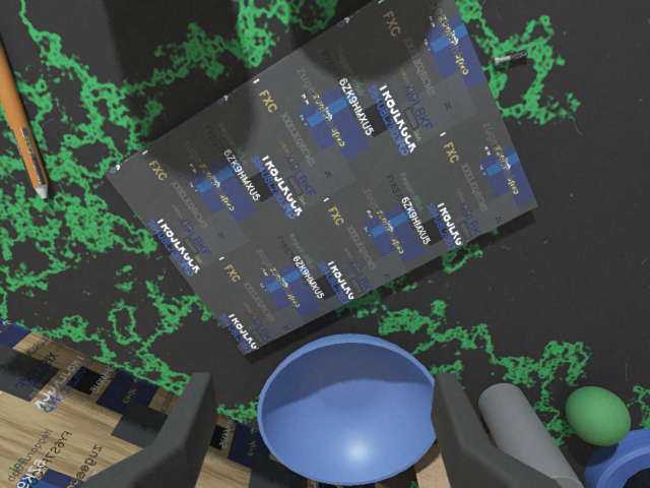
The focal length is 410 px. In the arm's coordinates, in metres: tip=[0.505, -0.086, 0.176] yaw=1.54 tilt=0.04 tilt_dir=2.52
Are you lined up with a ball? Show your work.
Ball: pixel (597, 416)
Spot straight below the gripper: (323, 223)
Error right in the picture ≈ 0.199 m
Error up in the picture ≈ -0.143 m
Picture right, in the arm's axes = (cos(yaw), sin(yaw)) = (cos(1.54), sin(1.54)) = (0.031, 1.000)
Picture up, in the arm's axes = (-sin(yaw), cos(yaw)) = (-1.000, 0.031)
Move = error right × picture right + error up × picture up = 0.199 × (0.031, 1.000) + (-0.143) × (-1.000, 0.031) = (0.149, 0.195) m
Target = tip + move = (0.505, -0.086) + (0.149, 0.195) = (0.654, 0.109) m
Distance to move = √(0.149² + 0.195²) = 0.245 m
Lined up (within 0.02 m)? 0.245 ≥ 0.02, so no
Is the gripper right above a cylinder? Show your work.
Cylinder: pixel (523, 433)
Spot straight below the gripper: (323, 223)
Error right in the picture ≈ 0.137 m
Error up in the picture ≈ -0.142 m
Picture right, in the arm's axes = (cos(yaw), sin(yaw)) = (cos(1.54), sin(1.54)) = (0.031, 1.000)
Picture up, in the arm's axes = (-sin(yaw), cos(yaw)) = (-1.000, 0.031)
Move = error right × picture right + error up × picture up = 0.137 × (0.031, 1.000) + (-0.142) × (-1.000, 0.031) = (0.146, 0.133) m
Target = tip + move = (0.505, -0.086) + (0.146, 0.133) = (0.651, 0.047) m
Distance to move = √(0.146² + 0.133²) = 0.197 m
Lined up (within 0.02 m)? 0.197 ≥ 0.02, so no
